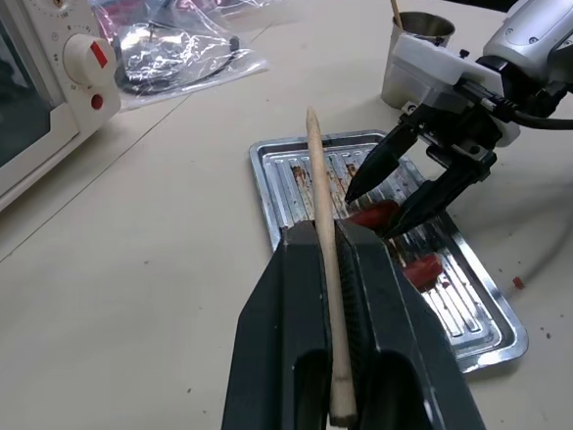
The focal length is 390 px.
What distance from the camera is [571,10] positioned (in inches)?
9.25

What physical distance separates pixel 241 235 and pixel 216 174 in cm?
7.1

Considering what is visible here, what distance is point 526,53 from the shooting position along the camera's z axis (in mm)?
238

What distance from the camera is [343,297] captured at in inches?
3.01

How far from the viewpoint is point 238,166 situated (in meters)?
0.337

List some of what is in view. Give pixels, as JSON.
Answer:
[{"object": "stick", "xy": [329, 256]}]

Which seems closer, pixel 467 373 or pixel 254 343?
pixel 254 343

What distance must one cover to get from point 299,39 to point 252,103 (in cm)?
16.3

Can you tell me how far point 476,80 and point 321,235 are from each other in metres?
0.184

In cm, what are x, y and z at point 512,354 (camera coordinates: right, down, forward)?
(13.2, 8.1, 22.1)

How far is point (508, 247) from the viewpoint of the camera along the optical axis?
11.35 inches

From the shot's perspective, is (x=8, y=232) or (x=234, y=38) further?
(x=234, y=38)

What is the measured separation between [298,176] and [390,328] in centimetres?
26.5

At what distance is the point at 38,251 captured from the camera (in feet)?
0.907

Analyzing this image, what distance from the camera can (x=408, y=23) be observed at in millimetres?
412

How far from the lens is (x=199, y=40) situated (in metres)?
0.448

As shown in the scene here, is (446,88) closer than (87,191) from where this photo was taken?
Yes

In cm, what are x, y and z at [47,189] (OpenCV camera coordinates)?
(-19.5, -2.1, 31.5)
